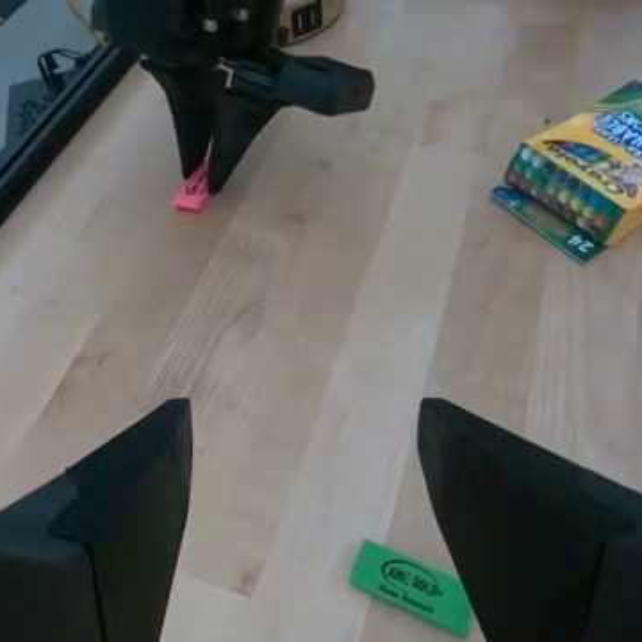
Prompt: With pixel x increasing to the right, is the pink eraser at x=193, y=193's x-coordinate minus the image centre's x positive or negative?
Response: negative

Prompt: Is the x-value of the green eraser at x=412, y=589 larger than that of the pink eraser at x=193, y=193 in the image?
Response: yes

Prompt: With two side-by-side cameras at this spot, which would have the bigger pixel offset between views: the pink eraser at x=193, y=193 or the green eraser at x=412, y=589?
Response: the green eraser

